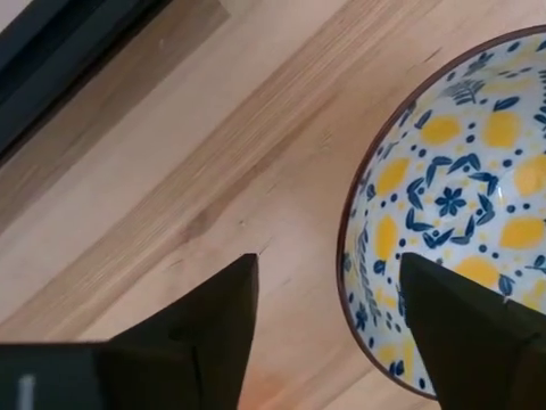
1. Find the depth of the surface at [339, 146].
approx. 5.8 inches
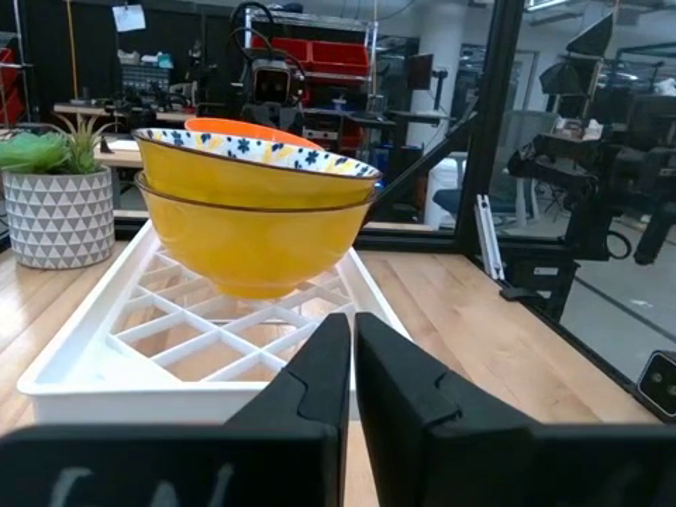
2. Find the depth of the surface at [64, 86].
approx. 184.5 inches
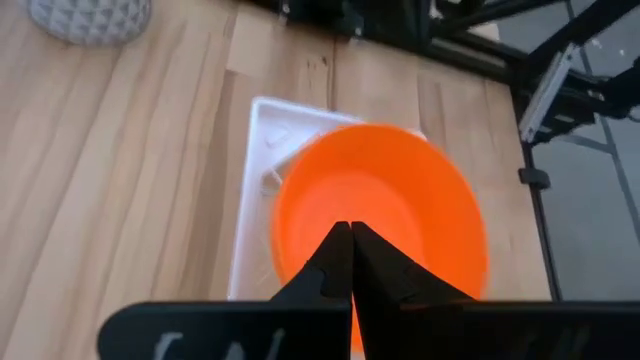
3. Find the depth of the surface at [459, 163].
approx. 18.6 inches
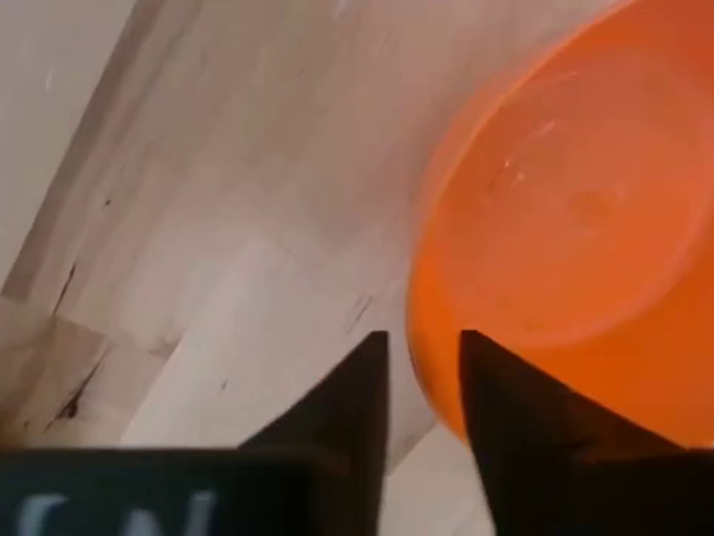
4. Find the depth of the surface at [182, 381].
approx. 6.1 inches
